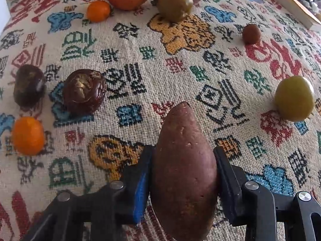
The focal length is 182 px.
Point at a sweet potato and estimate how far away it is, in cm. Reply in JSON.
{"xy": [183, 173], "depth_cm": 8.7}
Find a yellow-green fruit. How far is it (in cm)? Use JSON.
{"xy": [295, 99], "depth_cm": 16.7}
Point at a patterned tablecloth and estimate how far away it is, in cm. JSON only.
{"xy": [131, 50], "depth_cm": 19.5}
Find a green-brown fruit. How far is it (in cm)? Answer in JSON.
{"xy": [175, 5], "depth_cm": 21.6}
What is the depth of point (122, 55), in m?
0.188
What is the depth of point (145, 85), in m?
0.174
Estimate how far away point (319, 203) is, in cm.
14.2
